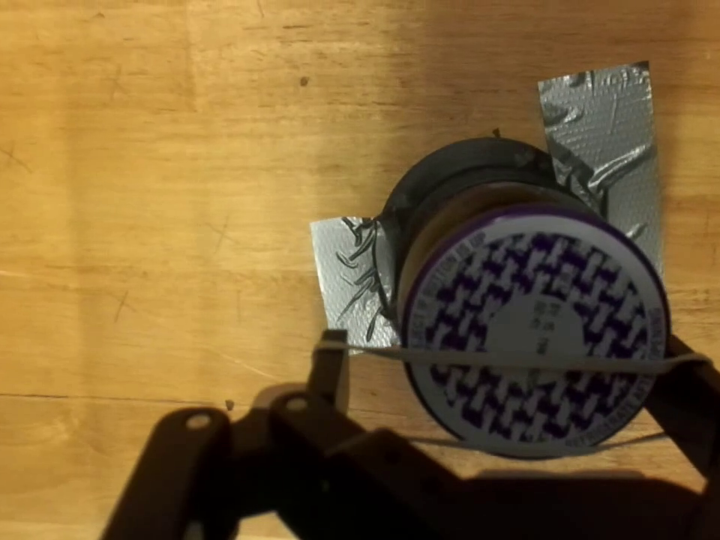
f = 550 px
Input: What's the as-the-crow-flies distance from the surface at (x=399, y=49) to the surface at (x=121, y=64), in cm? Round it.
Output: About 13 cm
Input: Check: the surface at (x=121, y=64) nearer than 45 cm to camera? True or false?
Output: True
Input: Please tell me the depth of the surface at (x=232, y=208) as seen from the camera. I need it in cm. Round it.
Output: About 27 cm
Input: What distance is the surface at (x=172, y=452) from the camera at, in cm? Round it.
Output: About 10 cm
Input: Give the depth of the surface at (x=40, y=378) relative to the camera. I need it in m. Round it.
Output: About 0.30 m
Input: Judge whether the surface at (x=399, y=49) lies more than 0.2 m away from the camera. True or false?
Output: True
